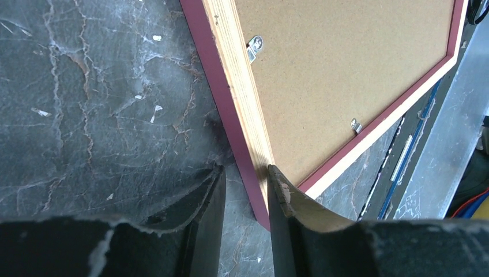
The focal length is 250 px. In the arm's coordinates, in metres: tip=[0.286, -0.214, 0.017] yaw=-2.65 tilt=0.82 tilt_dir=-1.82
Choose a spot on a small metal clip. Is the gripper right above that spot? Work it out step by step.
Small metal clip: at (255, 44)
Going straight down, the gripper lands at: (245, 170)
Offset right in the picture ≈ 0.010 m
Offset up in the picture ≈ 0.071 m
Picture right, in the arm's axes = (cos(yaw), sin(yaw)) = (cos(-2.65), sin(-2.65)) = (-0.882, -0.472)
Picture up, in the arm's axes = (-sin(yaw), cos(yaw)) = (0.472, -0.882)
Move = offset right × picture right + offset up × picture up = 0.010 × (-0.882, -0.472) + 0.071 × (0.472, -0.882) = (0.025, -0.067) m
New position = tip + move = (0.286, -0.214) + (0.025, -0.067) = (0.311, -0.281) m
Length of the move = √(0.025² + (-0.067)²) = 0.072 m
Lined up (within 0.02 m)? 0.072 ≥ 0.02, so no
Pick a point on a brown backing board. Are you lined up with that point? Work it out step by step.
Brown backing board: at (350, 50)
Going straight down, the gripper lands at: (245, 170)
Offset right in the picture ≈ 0.101 m
Offset up in the picture ≈ 0.070 m
Picture right, in the arm's axes = (cos(yaw), sin(yaw)) = (cos(-2.65), sin(-2.65)) = (-0.882, -0.472)
Picture up, in the arm's axes = (-sin(yaw), cos(yaw)) = (0.472, -0.882)
Move = offset right × picture right + offset up × picture up = 0.101 × (-0.882, -0.472) + 0.070 × (0.472, -0.882) = (-0.056, -0.109) m
New position = tip + move = (0.286, -0.214) + (-0.056, -0.109) = (0.230, -0.323) m
Length of the move = √((-0.056)² + (-0.109)²) = 0.123 m
Lined up (within 0.02 m)? 0.123 ≥ 0.02, so no
